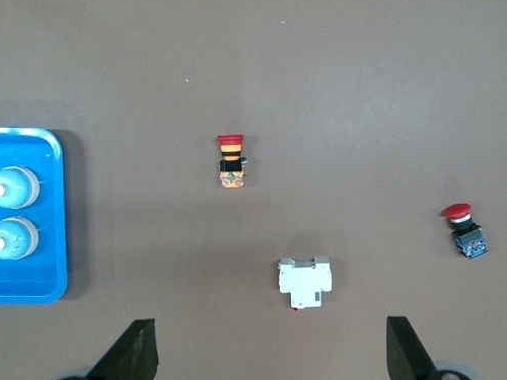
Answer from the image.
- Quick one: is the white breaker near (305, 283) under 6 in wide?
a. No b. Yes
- b. Yes
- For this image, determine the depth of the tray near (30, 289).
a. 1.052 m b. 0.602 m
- b. 0.602 m
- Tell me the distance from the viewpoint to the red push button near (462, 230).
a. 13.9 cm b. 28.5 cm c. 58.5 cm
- c. 58.5 cm
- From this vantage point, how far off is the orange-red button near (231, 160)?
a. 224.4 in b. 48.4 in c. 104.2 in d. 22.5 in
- d. 22.5 in
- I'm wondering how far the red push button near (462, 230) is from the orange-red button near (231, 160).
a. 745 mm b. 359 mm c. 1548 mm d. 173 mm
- b. 359 mm
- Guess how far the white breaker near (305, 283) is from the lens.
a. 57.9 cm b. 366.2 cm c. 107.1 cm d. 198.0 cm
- a. 57.9 cm
